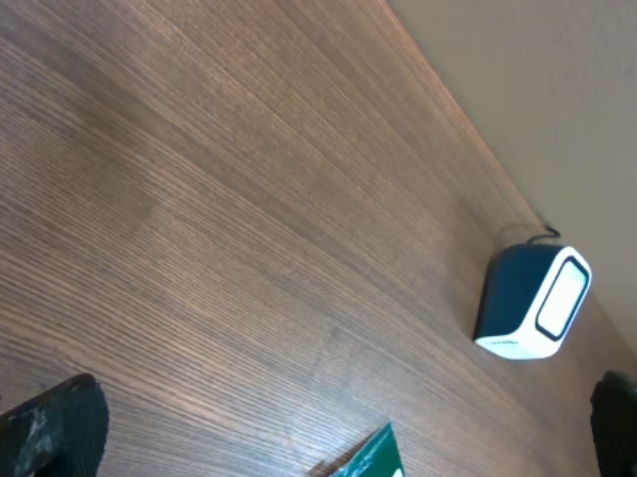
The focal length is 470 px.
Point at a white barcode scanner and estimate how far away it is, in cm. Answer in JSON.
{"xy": [536, 303], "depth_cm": 45.8}
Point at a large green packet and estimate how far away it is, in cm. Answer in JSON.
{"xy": [363, 470], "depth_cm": 37.3}
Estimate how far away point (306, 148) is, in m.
0.357
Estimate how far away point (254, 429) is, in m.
0.310
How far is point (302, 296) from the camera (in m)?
0.345
